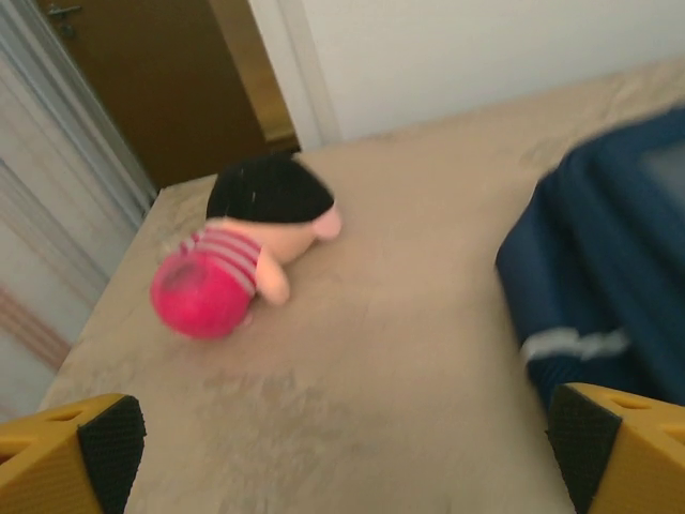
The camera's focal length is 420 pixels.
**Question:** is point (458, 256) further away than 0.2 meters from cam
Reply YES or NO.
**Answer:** YES.

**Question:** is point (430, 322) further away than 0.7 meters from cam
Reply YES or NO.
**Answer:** NO.

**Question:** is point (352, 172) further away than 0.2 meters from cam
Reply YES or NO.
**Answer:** YES.

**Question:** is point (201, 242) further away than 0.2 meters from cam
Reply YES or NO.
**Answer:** YES.

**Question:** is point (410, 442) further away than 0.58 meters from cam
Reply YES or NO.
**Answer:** NO.

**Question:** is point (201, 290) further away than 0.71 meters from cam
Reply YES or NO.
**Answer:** NO.

